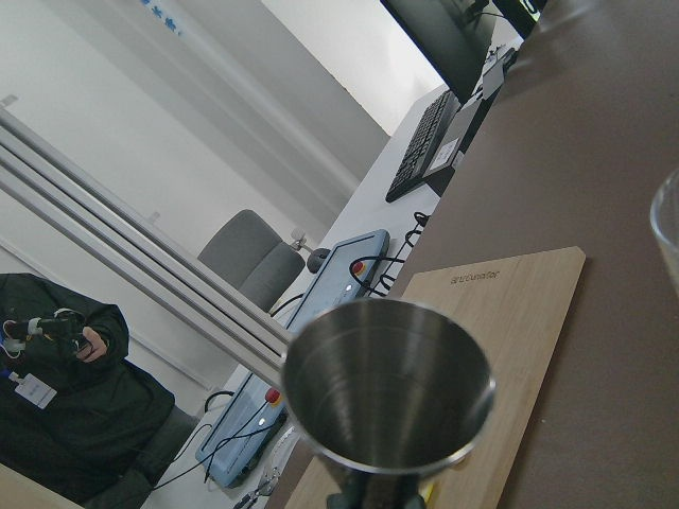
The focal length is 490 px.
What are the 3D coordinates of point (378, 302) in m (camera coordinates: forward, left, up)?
(0.183, -0.014, -0.017)

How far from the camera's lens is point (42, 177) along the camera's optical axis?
0.491 m

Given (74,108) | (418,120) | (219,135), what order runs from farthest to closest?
(219,135) → (74,108) → (418,120)

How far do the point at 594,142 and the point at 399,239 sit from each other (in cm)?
52.1

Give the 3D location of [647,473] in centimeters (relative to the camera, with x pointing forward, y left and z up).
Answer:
(30.7, -19.3, -13.6)

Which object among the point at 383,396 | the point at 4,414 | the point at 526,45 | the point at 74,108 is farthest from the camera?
the point at 74,108

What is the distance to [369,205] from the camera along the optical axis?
137.5cm

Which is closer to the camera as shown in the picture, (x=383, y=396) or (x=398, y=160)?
(x=383, y=396)

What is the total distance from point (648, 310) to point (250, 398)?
0.802m

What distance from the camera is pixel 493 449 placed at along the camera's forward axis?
1.257ft

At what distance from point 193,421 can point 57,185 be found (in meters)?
1.162

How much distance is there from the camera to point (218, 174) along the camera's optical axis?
102.85 inches

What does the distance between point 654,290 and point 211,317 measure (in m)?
0.428

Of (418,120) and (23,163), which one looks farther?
(418,120)

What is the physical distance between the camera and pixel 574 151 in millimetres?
611

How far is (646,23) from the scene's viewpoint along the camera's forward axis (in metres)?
0.687

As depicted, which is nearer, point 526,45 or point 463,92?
point 463,92

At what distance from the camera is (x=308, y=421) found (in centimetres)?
17.6

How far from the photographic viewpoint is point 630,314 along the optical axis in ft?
1.294

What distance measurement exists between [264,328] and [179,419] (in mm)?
1036

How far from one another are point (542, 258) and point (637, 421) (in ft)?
0.636

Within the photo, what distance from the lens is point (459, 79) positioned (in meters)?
0.924

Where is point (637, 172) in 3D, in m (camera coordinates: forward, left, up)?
(0.501, -0.302, 0.087)
